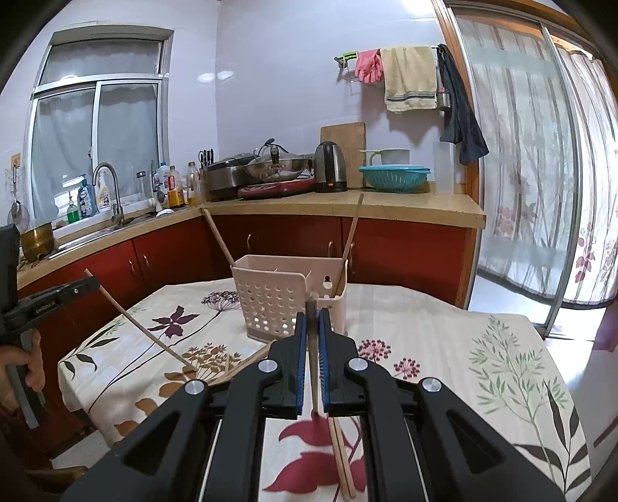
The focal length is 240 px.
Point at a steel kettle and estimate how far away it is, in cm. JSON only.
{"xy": [329, 163], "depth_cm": 93.5}
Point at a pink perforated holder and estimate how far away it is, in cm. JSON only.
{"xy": [273, 286], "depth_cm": 35.2}
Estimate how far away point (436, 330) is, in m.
0.385
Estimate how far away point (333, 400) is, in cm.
6.7
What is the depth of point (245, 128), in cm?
143.8
